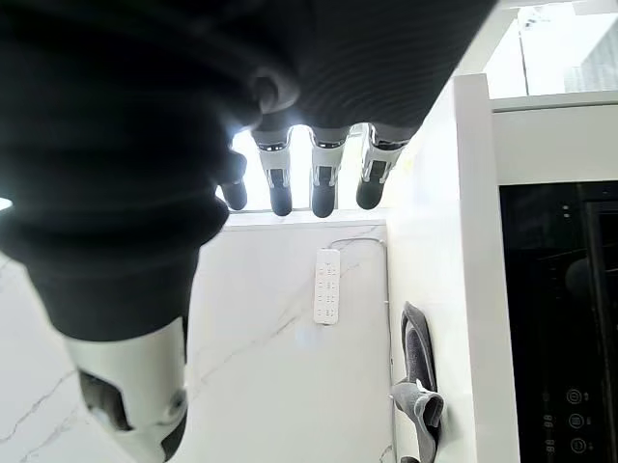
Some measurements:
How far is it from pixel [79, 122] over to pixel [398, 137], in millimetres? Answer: 94
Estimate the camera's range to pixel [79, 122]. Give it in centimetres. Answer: 4.0
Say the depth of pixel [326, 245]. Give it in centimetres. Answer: 86.9
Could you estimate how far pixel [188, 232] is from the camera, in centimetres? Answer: 6.2
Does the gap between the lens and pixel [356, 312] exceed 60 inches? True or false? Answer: False
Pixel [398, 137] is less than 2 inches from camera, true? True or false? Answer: False
